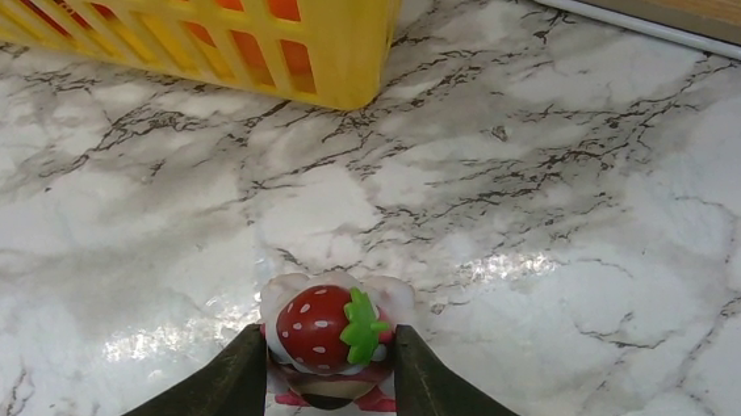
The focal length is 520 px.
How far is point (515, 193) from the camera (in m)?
0.189
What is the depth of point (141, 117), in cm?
20.4
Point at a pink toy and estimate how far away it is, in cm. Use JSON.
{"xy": [330, 323], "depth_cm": 12.2}
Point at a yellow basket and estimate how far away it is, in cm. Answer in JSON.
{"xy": [134, 11], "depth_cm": 14.3}
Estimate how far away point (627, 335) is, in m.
0.179
